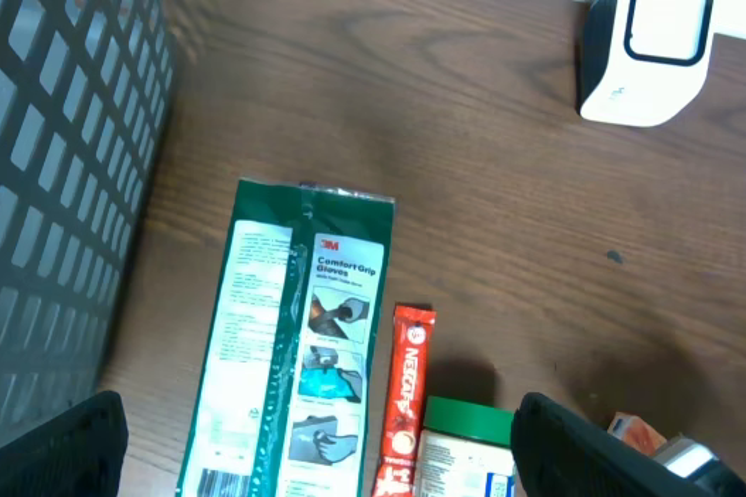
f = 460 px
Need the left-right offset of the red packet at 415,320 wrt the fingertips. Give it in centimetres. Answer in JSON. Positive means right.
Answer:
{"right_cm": 8.3}
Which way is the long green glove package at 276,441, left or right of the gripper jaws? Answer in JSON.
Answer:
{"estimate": "left"}
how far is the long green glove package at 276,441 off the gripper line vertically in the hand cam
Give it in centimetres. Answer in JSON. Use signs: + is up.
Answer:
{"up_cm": -20.4}
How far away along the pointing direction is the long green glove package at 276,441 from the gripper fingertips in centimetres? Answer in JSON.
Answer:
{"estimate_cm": 17.6}
